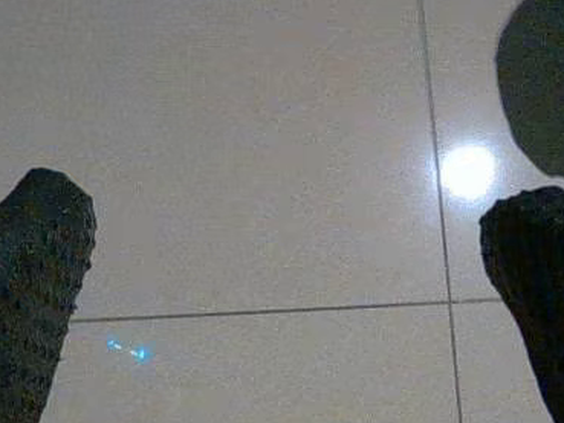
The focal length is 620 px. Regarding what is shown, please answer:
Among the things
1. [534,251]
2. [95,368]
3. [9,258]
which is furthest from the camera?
[95,368]

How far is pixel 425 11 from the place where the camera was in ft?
2.429

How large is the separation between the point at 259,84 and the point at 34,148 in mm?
256

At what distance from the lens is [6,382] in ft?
0.226

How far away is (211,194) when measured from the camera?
666 millimetres

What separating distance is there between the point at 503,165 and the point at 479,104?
79 millimetres

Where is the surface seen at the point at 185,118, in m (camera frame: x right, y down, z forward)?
(-0.107, -0.104, 0.670)

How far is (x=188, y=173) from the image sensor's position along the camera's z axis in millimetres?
664

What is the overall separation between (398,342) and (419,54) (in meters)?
0.338

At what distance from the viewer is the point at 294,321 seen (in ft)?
2.195

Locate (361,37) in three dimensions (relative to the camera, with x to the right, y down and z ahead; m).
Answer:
(0.094, -0.208, 0.721)

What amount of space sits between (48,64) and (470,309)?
0.538 m

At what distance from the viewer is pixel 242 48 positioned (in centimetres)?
69.1

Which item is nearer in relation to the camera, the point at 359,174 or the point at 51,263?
the point at 51,263

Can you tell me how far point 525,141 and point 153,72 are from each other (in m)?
0.447

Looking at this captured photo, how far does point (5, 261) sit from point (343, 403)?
2.074 ft

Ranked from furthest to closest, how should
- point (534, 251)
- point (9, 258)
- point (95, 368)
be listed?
point (95, 368), point (534, 251), point (9, 258)

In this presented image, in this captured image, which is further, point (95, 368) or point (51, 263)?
point (95, 368)

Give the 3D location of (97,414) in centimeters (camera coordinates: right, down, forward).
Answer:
(-18.5, 20.2, 61.9)

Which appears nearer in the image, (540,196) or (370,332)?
(540,196)

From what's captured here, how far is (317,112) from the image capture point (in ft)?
2.300

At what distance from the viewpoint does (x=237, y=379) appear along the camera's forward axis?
0.647 meters

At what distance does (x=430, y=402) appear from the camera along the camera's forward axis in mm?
677
